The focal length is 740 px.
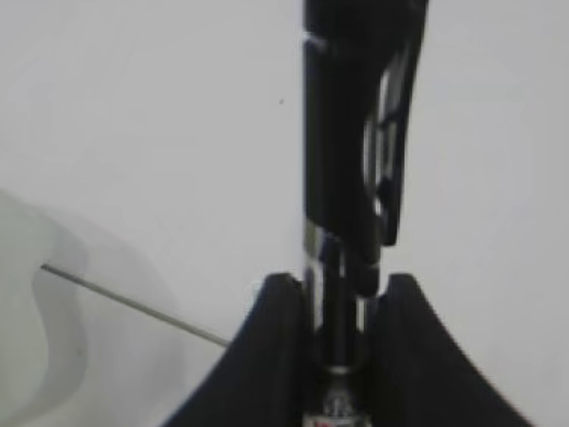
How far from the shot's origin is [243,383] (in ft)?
0.287

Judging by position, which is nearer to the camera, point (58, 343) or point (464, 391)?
point (464, 391)

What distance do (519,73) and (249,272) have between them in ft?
0.822

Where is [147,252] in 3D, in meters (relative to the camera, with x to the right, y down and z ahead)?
(-0.070, 0.020, 0.392)

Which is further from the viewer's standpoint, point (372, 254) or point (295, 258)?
point (295, 258)

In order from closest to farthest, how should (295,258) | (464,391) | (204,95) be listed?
(464,391) < (295,258) < (204,95)

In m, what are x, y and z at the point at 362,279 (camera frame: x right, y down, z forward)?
(0.011, 0.009, 0.106)

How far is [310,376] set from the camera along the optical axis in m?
0.108

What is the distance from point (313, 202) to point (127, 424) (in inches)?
9.78

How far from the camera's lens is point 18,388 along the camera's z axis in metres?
0.292

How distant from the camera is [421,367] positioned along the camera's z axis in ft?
0.293

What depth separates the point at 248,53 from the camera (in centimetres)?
52.2

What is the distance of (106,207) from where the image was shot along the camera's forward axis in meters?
0.417

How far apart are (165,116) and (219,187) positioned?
0.077m

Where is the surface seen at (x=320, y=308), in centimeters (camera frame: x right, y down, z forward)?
(0.5, 1.4, 10.8)

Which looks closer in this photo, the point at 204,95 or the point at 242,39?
the point at 204,95

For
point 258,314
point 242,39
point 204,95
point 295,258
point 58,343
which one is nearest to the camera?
point 258,314

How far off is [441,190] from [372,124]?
12.99 inches

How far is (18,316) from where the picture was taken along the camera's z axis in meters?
0.309

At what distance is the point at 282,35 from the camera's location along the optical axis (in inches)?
21.23

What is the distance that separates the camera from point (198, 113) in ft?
1.556

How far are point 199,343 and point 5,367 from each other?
0.267 feet

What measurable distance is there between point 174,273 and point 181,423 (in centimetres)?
30.4
